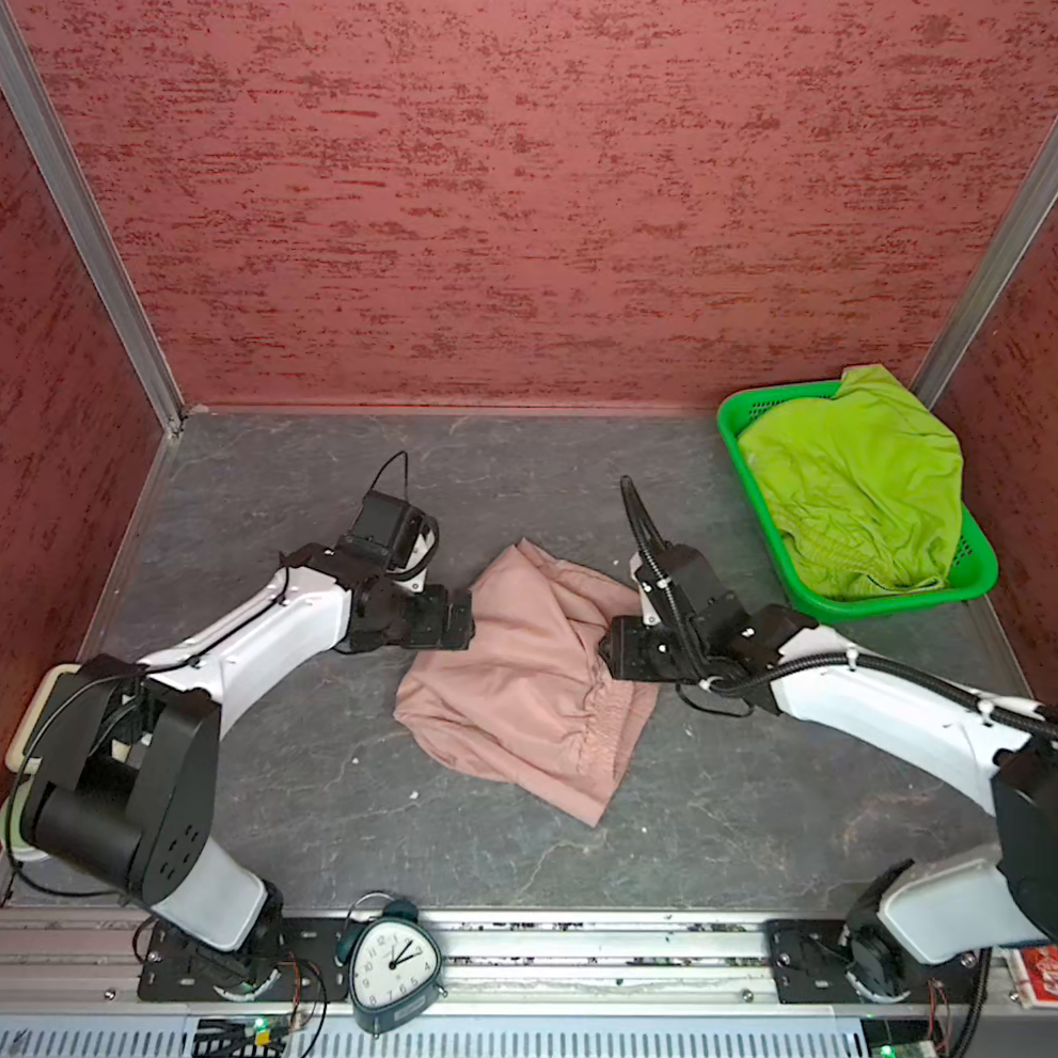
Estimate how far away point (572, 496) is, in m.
1.133
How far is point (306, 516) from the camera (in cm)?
110.8
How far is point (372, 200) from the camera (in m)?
0.973
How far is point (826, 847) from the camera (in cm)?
83.5
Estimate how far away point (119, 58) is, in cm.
85.7
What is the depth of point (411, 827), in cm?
83.8
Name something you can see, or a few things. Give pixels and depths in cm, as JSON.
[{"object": "lime green shorts", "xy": [861, 486], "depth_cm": 108.9}, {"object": "teal alarm clock", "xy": [393, 962], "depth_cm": 71.7}, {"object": "aluminium base rail", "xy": [41, 961], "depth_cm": 76.8}]
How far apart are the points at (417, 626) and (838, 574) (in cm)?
57.1
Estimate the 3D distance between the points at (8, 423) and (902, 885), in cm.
100.1
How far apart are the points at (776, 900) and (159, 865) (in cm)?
62.8
